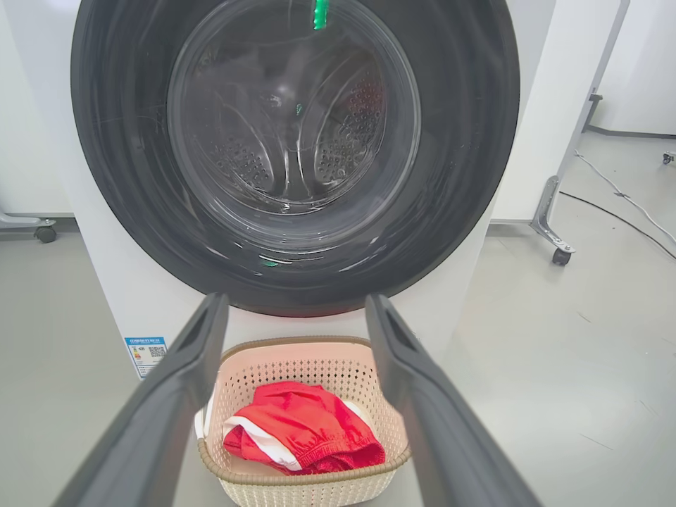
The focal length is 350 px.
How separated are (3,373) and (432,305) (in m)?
0.838

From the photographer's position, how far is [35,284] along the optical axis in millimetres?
842

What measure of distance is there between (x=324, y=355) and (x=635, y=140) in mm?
3750

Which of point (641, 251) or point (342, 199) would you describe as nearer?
point (342, 199)

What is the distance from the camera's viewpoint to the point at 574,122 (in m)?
1.080

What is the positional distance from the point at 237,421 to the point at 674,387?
2.929 ft

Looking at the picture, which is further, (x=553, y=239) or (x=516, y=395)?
(x=553, y=239)

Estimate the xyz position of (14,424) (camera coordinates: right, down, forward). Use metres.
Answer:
(-0.556, 0.295, 0.511)

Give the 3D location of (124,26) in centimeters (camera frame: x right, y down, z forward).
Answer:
(-21.1, -22.6, 32.6)

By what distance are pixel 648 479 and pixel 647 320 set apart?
0.525m

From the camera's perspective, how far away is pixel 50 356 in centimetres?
64.3

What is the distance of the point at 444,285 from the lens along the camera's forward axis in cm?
58.0

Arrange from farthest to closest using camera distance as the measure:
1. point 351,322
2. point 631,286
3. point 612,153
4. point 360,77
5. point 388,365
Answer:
point 612,153
point 631,286
point 351,322
point 360,77
point 388,365

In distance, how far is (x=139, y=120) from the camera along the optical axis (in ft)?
1.241

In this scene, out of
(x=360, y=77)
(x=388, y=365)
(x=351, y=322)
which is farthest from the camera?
(x=351, y=322)

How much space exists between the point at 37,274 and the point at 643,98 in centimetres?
410.0

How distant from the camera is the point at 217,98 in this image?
0.421 m

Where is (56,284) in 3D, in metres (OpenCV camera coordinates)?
(-0.758, 0.082, 0.850)

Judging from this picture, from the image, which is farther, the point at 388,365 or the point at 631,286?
the point at 631,286

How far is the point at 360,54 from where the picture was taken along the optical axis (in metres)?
0.398

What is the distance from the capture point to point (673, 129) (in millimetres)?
3063

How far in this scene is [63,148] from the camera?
38.2 cm

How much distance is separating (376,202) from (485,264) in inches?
29.93
